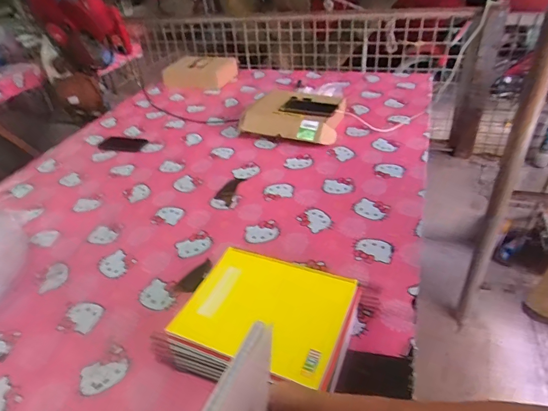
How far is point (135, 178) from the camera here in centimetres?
118.4

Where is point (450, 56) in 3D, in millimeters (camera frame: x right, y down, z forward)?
(919, -778, 2017)

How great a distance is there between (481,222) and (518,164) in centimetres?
35.9

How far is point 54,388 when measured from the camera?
25.61 inches

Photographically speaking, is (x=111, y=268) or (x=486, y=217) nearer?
(x=111, y=268)

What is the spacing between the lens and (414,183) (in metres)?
1.040

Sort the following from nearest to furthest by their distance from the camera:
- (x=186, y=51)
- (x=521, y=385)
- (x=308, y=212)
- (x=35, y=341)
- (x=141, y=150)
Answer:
(x=35, y=341), (x=308, y=212), (x=141, y=150), (x=521, y=385), (x=186, y=51)

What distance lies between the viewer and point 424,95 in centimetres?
157.1

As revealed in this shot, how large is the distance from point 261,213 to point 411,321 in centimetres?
44.1

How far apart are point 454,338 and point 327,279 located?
53.06 inches

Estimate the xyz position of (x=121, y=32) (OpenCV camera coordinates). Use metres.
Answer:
(-0.805, -0.911, 2.040)

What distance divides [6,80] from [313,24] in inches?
70.19

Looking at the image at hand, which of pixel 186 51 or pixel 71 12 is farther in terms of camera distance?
pixel 186 51

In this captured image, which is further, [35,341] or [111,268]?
[111,268]

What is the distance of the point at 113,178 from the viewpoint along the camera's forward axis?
3.925 ft

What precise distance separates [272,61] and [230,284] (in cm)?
153.0

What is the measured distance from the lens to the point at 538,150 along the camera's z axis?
1.941 metres

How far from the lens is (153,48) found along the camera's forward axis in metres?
2.134

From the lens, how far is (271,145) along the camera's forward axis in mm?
1276

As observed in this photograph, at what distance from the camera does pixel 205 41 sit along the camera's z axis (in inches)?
76.82

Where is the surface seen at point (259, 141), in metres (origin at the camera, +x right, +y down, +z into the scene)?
(-0.048, -0.215, 1.288)

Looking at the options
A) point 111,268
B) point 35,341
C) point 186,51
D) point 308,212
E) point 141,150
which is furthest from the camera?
point 186,51

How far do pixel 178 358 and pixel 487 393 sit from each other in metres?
1.528
